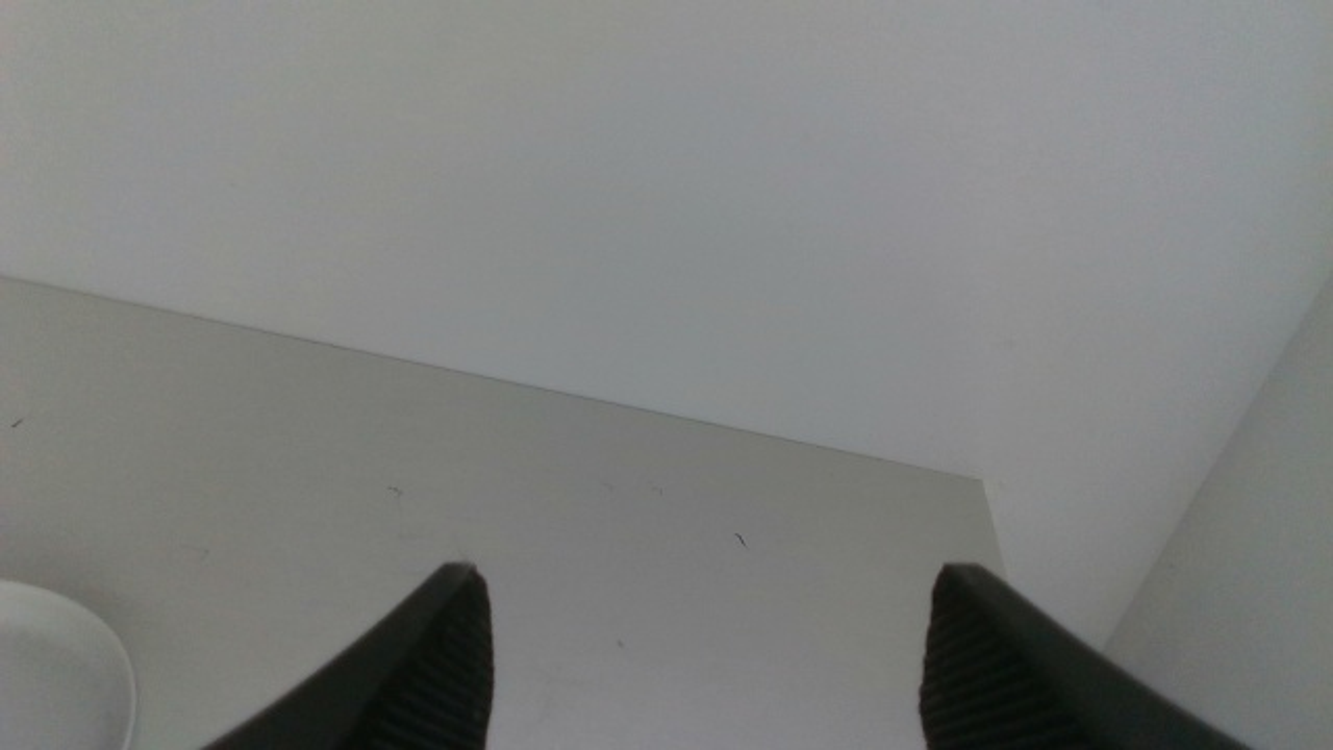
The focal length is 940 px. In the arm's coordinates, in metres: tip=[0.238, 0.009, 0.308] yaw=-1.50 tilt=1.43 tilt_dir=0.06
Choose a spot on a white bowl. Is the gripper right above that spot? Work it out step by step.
White bowl: at (51, 657)
Where the gripper would land: below the image
Error right in the image ≈ -0.252 m
Error up in the image ≈ 0.217 m
Image right, in the arm's axes = (cos(yaw), sin(yaw)) = (cos(-1.50), sin(-1.50)) = (0.071, -0.997)
Image up, in the arm's axes = (-sin(yaw), cos(yaw)) = (0.997, 0.071)
Move = error right * image right + error up * image up = -0.252 * (0.071, -0.997) + 0.217 * (0.997, 0.071) = (0.198, 0.267) m
Goal = tip + move = (0.238, 0.009) + (0.198, 0.267) = (0.436, 0.276) m
Length of the move = sqrt(0.198^2 + 0.267^2) = 0.332 m
Lined up (within 0.02 m)? 0.332 >= 0.02, so no
